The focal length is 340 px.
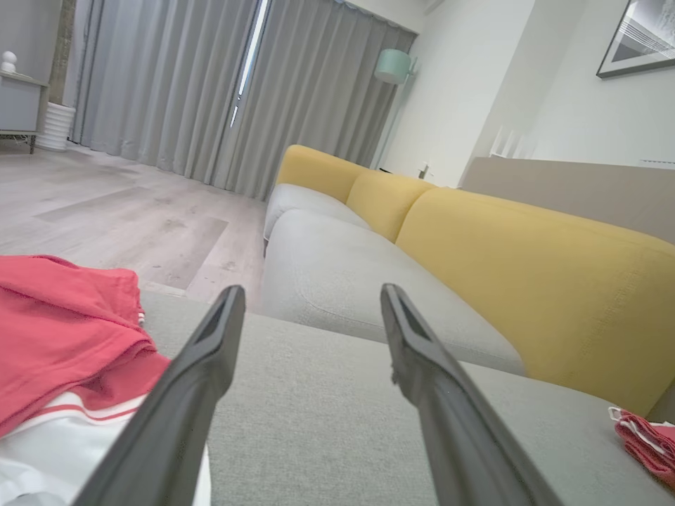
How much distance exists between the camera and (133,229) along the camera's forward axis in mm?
1569

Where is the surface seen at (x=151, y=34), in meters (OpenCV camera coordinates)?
(-1.698, -2.011, 3.039)

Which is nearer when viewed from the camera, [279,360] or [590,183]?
[279,360]

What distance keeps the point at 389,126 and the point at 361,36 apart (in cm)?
91.2

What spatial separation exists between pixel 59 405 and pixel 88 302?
3.12 inches

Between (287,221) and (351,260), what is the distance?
0.551 m

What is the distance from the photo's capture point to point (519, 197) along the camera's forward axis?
151.9 cm

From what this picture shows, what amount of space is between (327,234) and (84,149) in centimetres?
309.8

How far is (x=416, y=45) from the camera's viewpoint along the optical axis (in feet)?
11.249

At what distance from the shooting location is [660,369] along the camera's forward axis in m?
0.768

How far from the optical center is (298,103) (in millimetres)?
3453

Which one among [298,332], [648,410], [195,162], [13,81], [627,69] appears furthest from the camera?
[195,162]

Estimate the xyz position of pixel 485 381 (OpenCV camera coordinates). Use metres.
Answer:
(0.204, 0.179, 0.483)

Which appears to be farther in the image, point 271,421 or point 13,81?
point 13,81

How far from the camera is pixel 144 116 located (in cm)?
320.3

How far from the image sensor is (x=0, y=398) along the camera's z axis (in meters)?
0.160

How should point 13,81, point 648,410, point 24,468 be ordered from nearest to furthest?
point 24,468
point 648,410
point 13,81

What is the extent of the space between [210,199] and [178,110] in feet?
3.862

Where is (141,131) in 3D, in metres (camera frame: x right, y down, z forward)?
(-1.907, -1.187, 3.230)

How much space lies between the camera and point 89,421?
0.604 feet

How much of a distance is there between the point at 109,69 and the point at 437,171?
10.123ft

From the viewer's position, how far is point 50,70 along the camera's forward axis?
240.3cm

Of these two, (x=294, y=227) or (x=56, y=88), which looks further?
(x=56, y=88)
